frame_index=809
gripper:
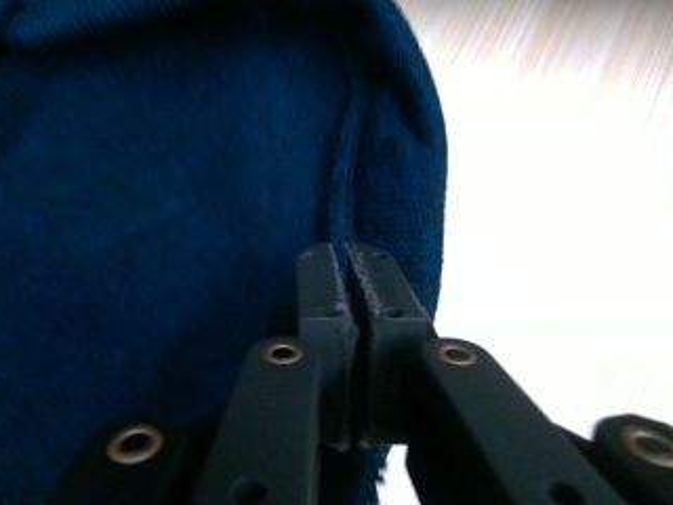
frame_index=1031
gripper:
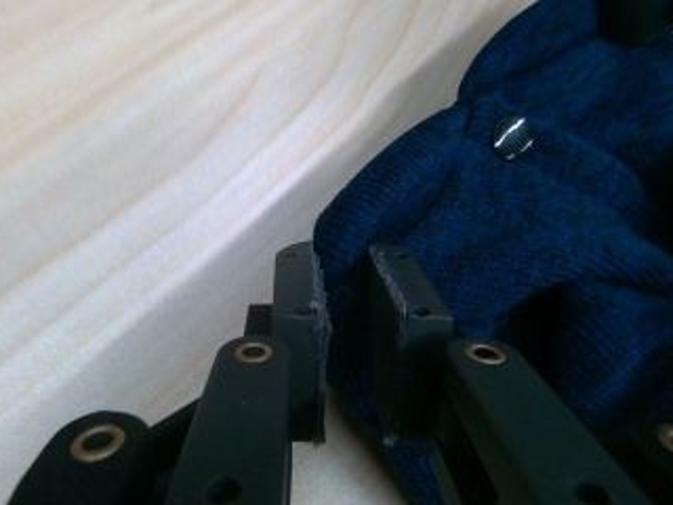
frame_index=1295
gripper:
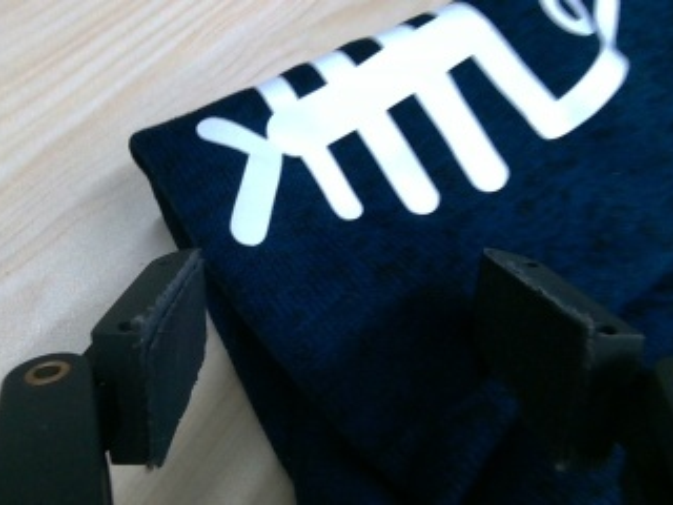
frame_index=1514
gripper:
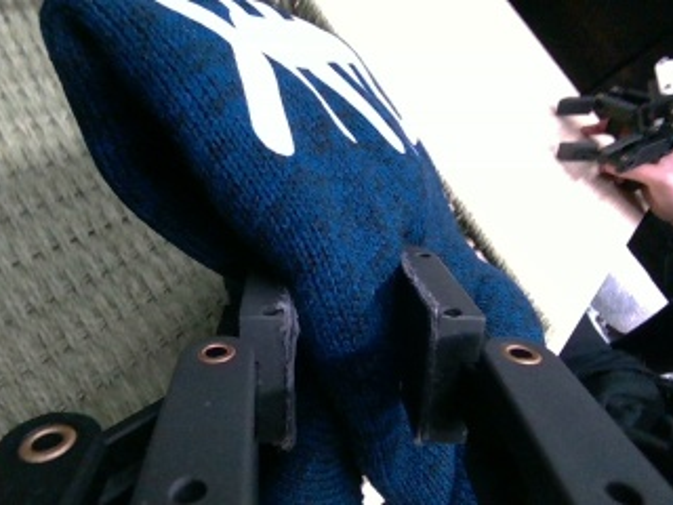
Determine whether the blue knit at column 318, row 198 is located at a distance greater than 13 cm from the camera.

No.

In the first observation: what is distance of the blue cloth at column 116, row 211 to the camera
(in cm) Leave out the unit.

10.0

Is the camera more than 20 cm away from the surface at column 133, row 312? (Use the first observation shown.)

No.

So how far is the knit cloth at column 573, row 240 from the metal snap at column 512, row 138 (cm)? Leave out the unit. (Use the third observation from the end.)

3.0

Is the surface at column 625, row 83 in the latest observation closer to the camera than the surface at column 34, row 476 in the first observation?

No.

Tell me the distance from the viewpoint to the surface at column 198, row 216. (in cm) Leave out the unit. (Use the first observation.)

10.4

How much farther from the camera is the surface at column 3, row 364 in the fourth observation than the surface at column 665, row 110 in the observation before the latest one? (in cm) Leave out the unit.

5.5

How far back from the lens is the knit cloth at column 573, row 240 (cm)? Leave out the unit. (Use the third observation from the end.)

10.3

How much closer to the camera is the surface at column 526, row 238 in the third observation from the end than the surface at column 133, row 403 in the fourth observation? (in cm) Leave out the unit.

12.8

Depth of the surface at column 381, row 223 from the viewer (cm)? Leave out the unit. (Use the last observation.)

9.9

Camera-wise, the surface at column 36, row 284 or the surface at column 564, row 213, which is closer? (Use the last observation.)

surface at column 36, row 284

